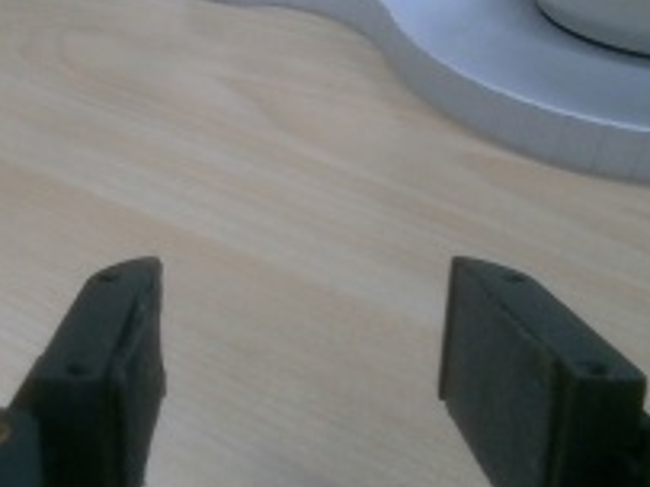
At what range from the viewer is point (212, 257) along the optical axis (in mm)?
174

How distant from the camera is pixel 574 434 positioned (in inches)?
2.90

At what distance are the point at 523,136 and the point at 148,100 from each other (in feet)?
0.383

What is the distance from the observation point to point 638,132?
0.195 metres

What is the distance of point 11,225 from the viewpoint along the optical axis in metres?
0.181

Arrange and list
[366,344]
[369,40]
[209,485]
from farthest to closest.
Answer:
1. [369,40]
2. [366,344]
3. [209,485]

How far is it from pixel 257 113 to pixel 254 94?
11mm

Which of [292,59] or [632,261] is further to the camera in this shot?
[292,59]

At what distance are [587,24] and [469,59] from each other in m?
0.040

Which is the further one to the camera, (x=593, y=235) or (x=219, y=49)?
(x=219, y=49)

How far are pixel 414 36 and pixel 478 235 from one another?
8.0cm

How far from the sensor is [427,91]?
22.8 cm

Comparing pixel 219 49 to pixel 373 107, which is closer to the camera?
pixel 373 107

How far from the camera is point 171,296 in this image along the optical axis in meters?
0.165

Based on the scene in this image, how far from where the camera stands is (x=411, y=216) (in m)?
0.188

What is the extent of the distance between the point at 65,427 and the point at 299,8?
235mm

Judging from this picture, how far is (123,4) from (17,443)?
0.251m

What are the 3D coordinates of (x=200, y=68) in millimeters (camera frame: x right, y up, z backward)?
(-44, 61, -241)

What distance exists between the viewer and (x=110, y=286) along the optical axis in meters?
0.087

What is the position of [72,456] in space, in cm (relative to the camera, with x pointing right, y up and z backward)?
(-2.6, -2.2, -6.8)

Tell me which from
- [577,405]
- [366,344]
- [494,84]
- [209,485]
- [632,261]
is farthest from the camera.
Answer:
[494,84]

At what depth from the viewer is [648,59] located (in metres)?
0.222

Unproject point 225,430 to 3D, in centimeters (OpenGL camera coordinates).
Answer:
(-2.0, -3.8, -13.9)
